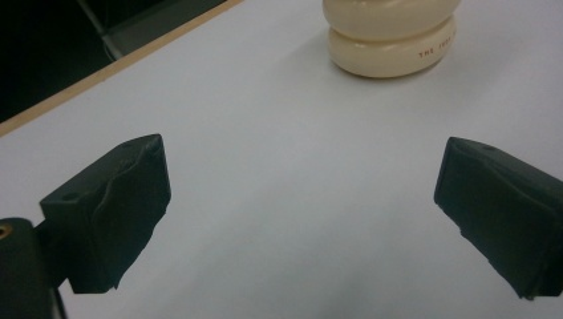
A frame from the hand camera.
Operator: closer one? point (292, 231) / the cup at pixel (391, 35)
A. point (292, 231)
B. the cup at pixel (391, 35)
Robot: A
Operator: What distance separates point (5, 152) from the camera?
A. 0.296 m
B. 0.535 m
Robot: A
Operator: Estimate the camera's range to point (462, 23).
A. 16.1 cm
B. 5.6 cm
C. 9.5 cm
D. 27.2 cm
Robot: D
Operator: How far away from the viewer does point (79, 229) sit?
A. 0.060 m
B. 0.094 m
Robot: A
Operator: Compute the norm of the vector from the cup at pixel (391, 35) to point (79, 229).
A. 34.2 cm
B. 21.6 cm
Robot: B
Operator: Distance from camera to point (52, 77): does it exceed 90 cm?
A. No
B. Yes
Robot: B
